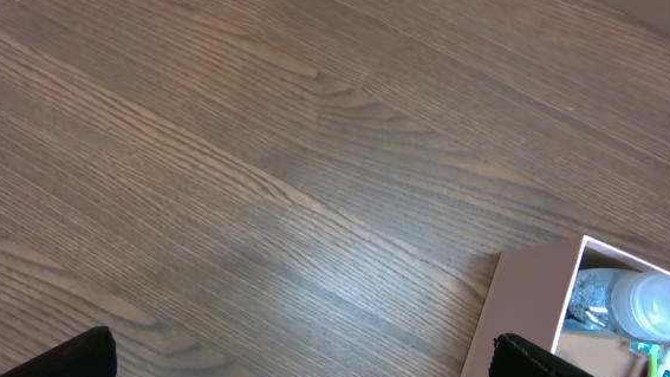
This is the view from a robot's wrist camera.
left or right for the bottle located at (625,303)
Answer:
right
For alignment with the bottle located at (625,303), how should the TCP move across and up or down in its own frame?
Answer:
right: 20.3 cm, down: 8.7 cm
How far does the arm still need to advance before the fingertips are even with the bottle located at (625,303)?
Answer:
12.1 cm
